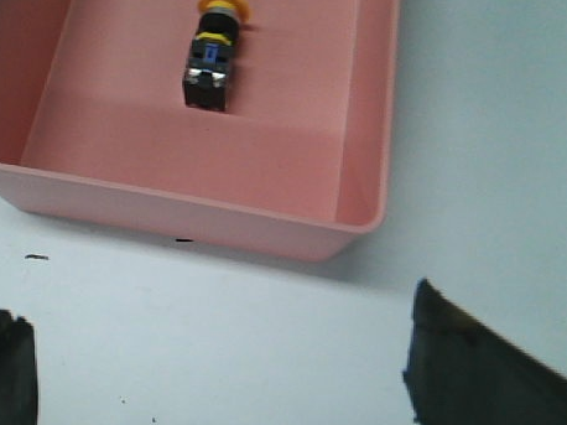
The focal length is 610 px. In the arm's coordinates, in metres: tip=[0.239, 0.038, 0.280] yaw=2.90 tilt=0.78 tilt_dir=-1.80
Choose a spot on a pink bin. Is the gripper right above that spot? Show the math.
Pink bin: at (64, 113)
Spot straight below the gripper: (227, 423)
Offset right in the image: about -0.111 m
Offset up in the image: about 0.207 m
Image right, in the arm's axes = (cos(yaw), sin(yaw)) = (cos(2.90), sin(2.90)) = (-0.971, 0.239)
Image up, in the arm's axes = (-sin(yaw), cos(yaw)) = (-0.239, -0.971)
Move = offset right * image right + offset up * image up = -0.111 * (-0.971, 0.239) + 0.207 * (-0.239, -0.971) = (0.058, -0.228) m
Target = tip + move = (0.239, 0.038) + (0.058, -0.228) = (0.297, -0.190) m
Distance to move = sqrt(0.058^2 + (-0.228)^2) = 0.235 m
Lined up (within 0.02 m)? 0.235 >= 0.02, so no
